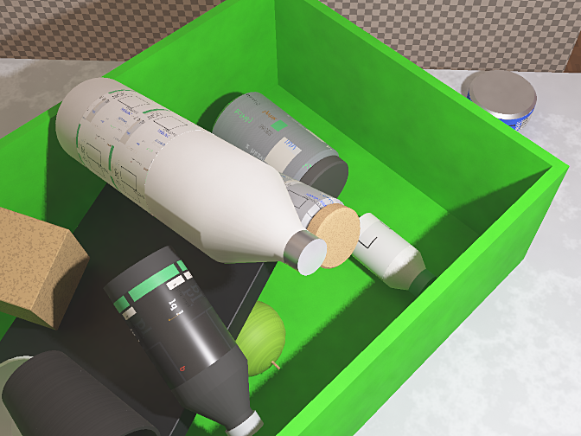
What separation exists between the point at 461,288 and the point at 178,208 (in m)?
0.260

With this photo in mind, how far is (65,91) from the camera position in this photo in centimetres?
95.4

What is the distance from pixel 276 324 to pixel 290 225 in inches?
7.15

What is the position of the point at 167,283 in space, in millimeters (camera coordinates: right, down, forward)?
(-99, 52, 578)

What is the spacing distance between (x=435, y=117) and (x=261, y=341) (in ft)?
0.961

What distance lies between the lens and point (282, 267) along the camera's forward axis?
795 millimetres

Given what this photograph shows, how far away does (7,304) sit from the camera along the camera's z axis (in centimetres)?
63.2

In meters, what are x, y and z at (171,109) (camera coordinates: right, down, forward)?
(-0.136, -0.124, 0.824)

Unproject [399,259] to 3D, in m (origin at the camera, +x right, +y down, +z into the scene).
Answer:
(0.114, 0.044, 0.742)

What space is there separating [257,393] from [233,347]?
141mm

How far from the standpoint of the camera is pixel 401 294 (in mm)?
774

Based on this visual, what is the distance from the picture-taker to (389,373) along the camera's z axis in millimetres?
633

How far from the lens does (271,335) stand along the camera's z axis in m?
0.679

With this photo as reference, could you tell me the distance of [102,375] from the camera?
660 mm

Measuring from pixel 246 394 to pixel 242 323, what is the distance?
8.8 cm

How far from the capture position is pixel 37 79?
3.175 feet

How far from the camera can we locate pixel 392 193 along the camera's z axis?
0.849 metres

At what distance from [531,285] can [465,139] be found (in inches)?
7.22
